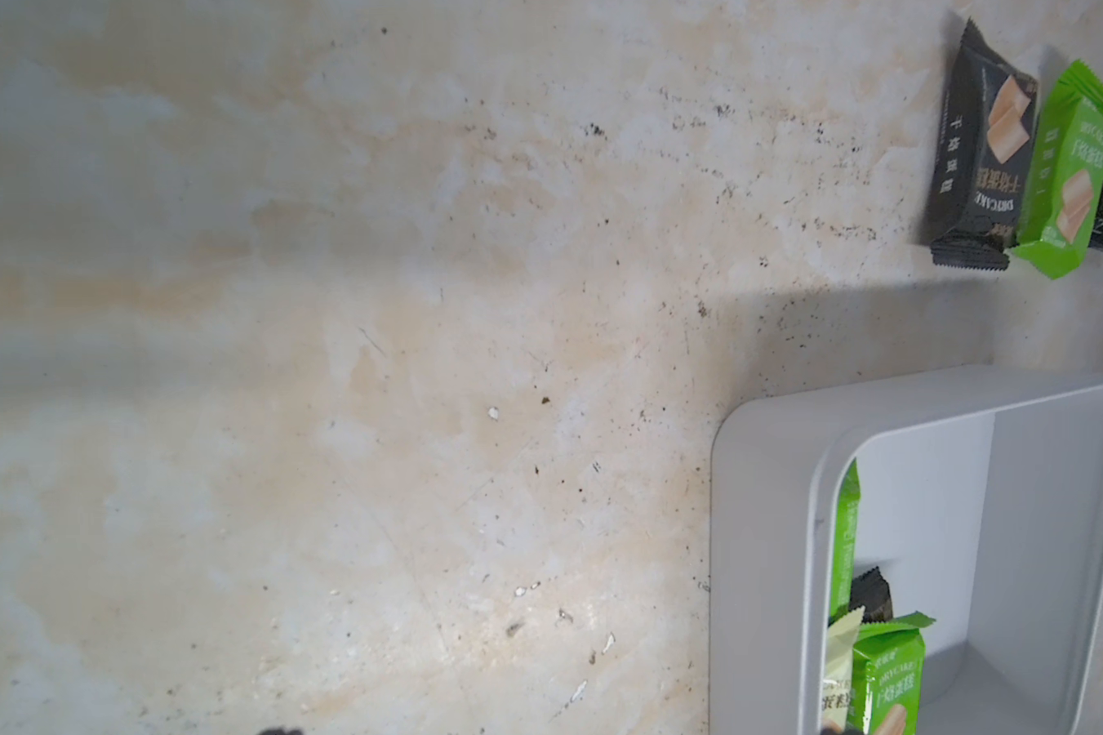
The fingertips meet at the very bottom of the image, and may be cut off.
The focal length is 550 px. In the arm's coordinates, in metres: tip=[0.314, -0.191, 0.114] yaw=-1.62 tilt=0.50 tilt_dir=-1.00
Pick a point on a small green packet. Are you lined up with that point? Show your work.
Small green packet: pixel (1073, 149)
Where the gripper would land: (414, 526)
Offset right in the image ≈ 0.314 m
Offset up in the image ≈ 0.138 m
Image right, in the arm's axes = (cos(yaw), sin(yaw)) = (cos(-1.62), sin(-1.62)) = (-0.049, -0.999)
Image up, in the arm's axes = (-sin(yaw), cos(yaw)) = (0.999, -0.049)
Move = offset right · image right + offset up · image up = 0.314 · (-0.049, -0.999) + 0.138 · (0.999, -0.049) = (0.122, -0.320) m
New position = tip + move = (0.314, -0.191) + (0.122, -0.320) = (0.436, -0.511) m
Distance to move = √(0.122² + (-0.320)²) = 0.342 m
Lined up (within 0.02 m)? 0.342 ≥ 0.02, so no
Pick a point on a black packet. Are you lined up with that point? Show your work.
Black packet: pixel (991, 94)
Where the gripper would land: (414, 526)
Offset right in the image ≈ 0.245 m
Offset up in the image ≈ 0.151 m
Image right, in the arm's axes = (cos(yaw), sin(yaw)) = (cos(-1.62), sin(-1.62)) = (-0.049, -0.999)
Image up, in the arm's axes = (-sin(yaw), cos(yaw)) = (0.999, -0.049)
Move = offset right · image right + offset up · image up = 0.245 · (-0.049, -0.999) + 0.151 · (0.999, -0.049) = (0.139, -0.252) m
New position = tip + move = (0.314, -0.191) + (0.139, -0.252) = (0.453, -0.443) m
Distance to move = √(0.139² + (-0.252)²) = 0.288 m
Lined up (within 0.02 m)? 0.288 ≥ 0.02, so no
